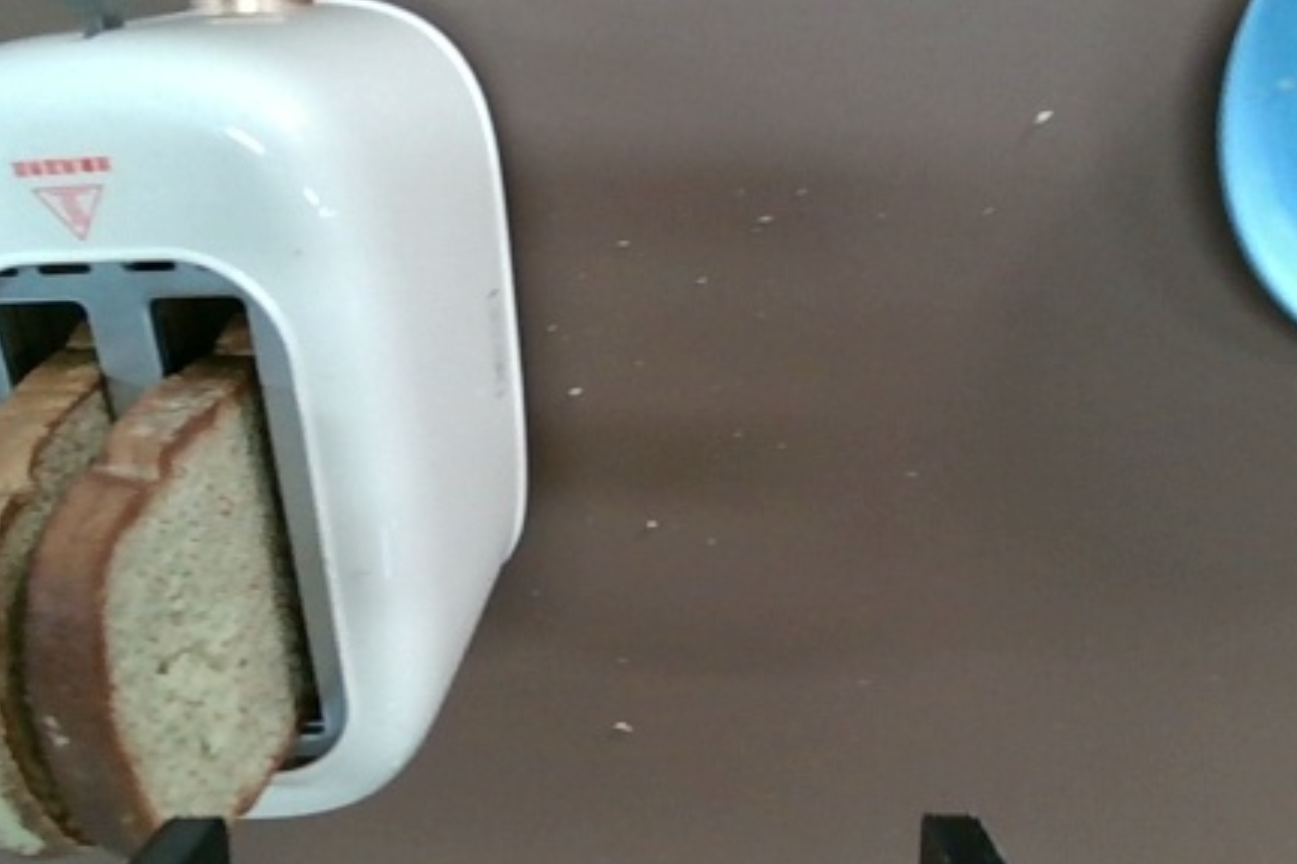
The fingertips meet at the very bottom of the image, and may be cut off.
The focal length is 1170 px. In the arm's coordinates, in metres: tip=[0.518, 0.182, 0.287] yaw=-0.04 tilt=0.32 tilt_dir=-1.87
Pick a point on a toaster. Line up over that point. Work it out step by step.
Toaster: pixel (329, 356)
Where the gripper would land: (690, 259)
Error right in the picture ~ -0.080 m
Error up in the picture ~ 0.021 m (as if seen from straight overhead; perspective puts the point's pixel below the landing spot)
Picture right, in the arm's axes = (cos(yaw), sin(yaw)) = (cos(-0.04), sin(-0.04)) = (0.999, -0.040)
Picture up, in the arm's axes = (-sin(yaw), cos(yaw)) = (0.040, 0.999)
Move = error right * picture right + error up * picture up = -0.080 * (0.999, -0.040) + 0.021 * (0.040, 0.999) = (-0.079, 0.024) m
Goal = tip + move = (0.518, 0.182) + (-0.079, 0.024) = (0.439, 0.206) m
Distance to move = sqrt((-0.079)**2 + 0.024**2) = 0.083 m
Lined up before moving (within 0.02 m)? 0.083 >= 0.02, so no
